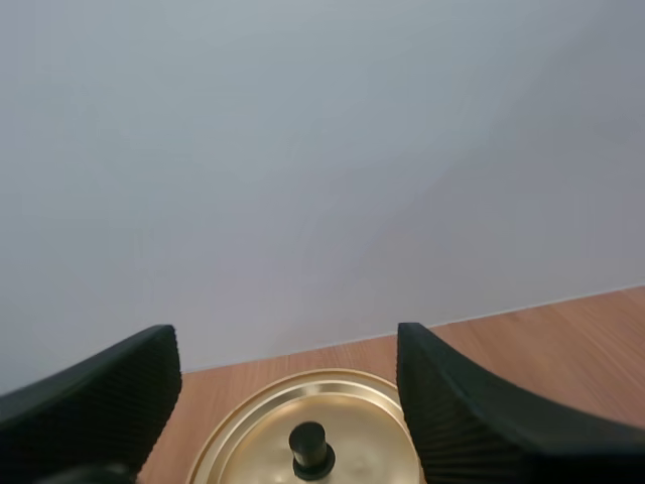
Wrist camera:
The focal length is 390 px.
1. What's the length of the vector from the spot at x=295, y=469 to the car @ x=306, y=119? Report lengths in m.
Not in view.
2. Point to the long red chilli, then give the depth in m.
No long red chilli in this image.
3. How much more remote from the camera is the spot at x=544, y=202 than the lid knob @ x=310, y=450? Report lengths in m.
About 0.168 m.
